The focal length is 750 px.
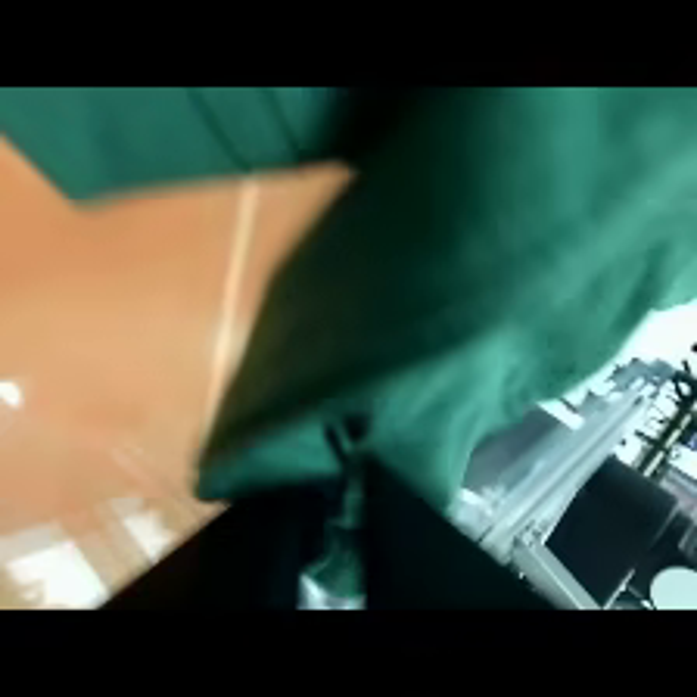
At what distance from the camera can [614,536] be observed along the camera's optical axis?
0.63 meters

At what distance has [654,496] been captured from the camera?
62.9 centimetres

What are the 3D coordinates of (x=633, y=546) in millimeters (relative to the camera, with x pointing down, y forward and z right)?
(155, 623, 257)

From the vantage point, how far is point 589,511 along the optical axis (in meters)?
0.64

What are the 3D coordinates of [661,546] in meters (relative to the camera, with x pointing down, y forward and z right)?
(0.153, 0.614, 0.276)

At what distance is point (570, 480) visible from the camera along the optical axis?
0.58 metres

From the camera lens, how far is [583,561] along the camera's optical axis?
25.19 inches

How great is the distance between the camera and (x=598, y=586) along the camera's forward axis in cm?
63.4

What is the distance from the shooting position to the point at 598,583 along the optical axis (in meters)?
0.63

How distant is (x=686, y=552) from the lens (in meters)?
0.61

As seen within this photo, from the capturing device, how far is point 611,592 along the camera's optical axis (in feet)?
2.06

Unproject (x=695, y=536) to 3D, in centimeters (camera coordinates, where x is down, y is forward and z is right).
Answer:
(14.3, 60.8, 30.1)
